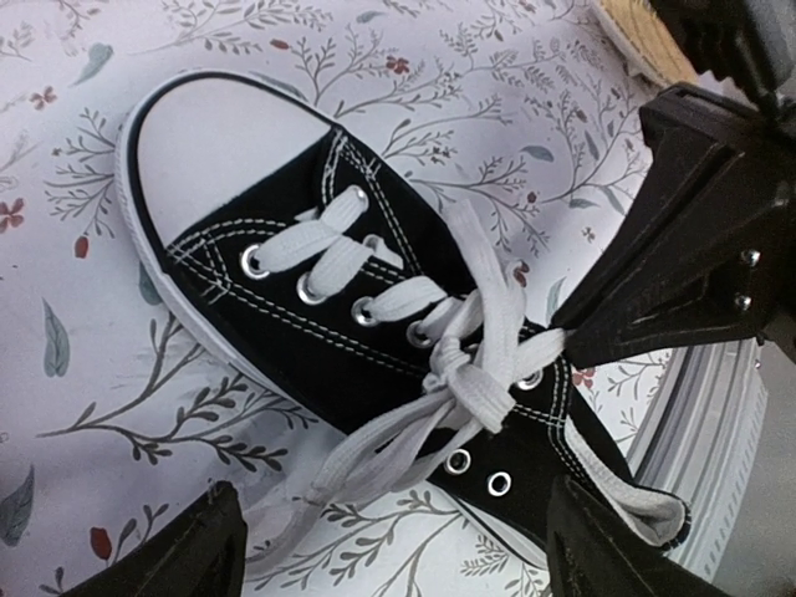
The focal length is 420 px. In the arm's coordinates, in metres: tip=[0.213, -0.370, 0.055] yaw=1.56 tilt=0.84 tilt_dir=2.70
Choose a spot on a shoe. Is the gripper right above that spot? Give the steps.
Shoe: pixel (371, 307)
Spot straight below the gripper: (370, 497)
Error right in the image ≈ -0.004 m
Error up in the image ≈ 0.052 m
Image right, in the arm's axes = (cos(yaw), sin(yaw)) = (cos(1.56), sin(1.56)) = (0.011, 1.000)
Image up, in the arm's axes = (-sin(yaw), cos(yaw)) = (-1.000, 0.011)
Move = error right · image right + error up · image up = -0.004 · (0.011, 1.000) + 0.052 · (-1.000, 0.011) = (-0.052, -0.003) m
New position = tip + move = (0.213, -0.370) + (-0.052, -0.003) = (0.161, -0.373) m
Length of the move = √((-0.052)² + (-0.003)²) = 0.052 m
Lined up (within 0.02 m)? 0.052 ≥ 0.02, so no
